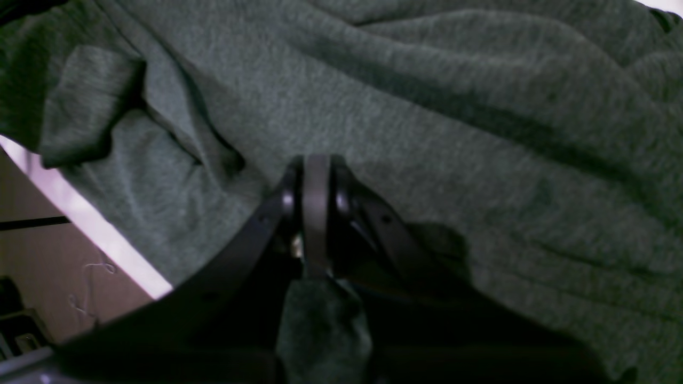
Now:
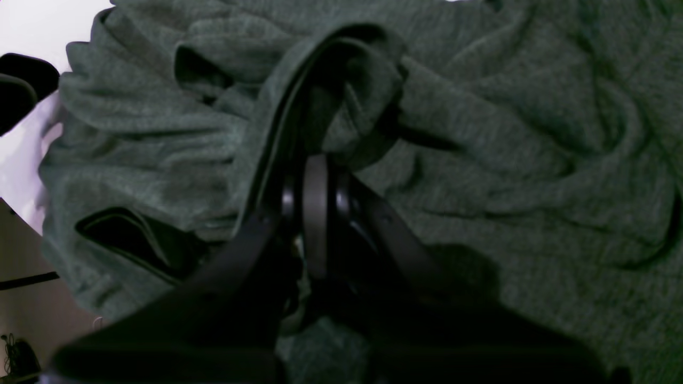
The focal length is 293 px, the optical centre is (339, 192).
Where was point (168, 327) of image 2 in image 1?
on the gripper
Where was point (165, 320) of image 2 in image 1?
on the gripper
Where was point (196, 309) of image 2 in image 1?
on the gripper
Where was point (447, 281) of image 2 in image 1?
on the gripper
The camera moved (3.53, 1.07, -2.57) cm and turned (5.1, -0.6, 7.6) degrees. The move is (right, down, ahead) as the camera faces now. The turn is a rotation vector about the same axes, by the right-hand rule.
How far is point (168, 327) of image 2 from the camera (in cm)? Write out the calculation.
In image 1: it moves with the camera, so can't triangulate
Depth ≈ 4.9 cm
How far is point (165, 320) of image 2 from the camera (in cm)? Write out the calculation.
In image 1: it moves with the camera, so can't triangulate
Depth ≈ 5.1 cm
